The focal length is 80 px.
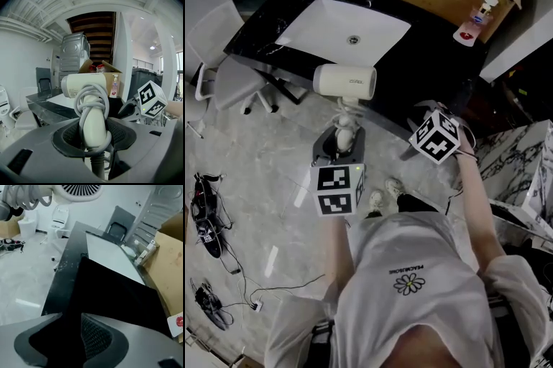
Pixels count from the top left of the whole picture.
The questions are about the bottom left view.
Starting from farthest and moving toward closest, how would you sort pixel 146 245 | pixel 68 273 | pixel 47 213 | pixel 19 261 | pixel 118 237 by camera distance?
pixel 118 237, pixel 47 213, pixel 19 261, pixel 146 245, pixel 68 273

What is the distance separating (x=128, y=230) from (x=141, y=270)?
2.104m

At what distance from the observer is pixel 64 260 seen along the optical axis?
0.210 m

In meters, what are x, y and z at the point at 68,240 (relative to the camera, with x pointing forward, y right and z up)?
(0.304, -0.089, 0.147)

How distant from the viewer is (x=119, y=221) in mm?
1848

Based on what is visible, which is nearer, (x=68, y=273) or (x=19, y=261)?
(x=68, y=273)

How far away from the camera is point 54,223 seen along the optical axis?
161.5cm

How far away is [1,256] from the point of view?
884 mm

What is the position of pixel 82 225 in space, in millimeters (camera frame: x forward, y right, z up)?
(655, -63, 462)

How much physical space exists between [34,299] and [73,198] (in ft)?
3.560

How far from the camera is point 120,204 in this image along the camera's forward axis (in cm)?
161.4

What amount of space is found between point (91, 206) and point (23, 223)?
5.631 feet

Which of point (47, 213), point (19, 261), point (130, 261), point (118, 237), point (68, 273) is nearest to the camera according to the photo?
point (68, 273)

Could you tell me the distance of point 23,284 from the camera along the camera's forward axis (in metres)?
0.859

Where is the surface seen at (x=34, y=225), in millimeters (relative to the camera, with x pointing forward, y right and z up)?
(1571, -1433, 1382)

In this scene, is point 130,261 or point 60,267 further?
point 130,261

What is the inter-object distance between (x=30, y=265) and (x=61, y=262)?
1.305m

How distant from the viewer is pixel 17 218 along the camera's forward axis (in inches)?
47.78

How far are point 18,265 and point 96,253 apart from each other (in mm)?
1367

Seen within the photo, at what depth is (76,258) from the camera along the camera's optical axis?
23.8cm

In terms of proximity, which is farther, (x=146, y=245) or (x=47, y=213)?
(x=47, y=213)

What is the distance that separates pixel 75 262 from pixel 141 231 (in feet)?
3.288

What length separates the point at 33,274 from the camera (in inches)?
40.53
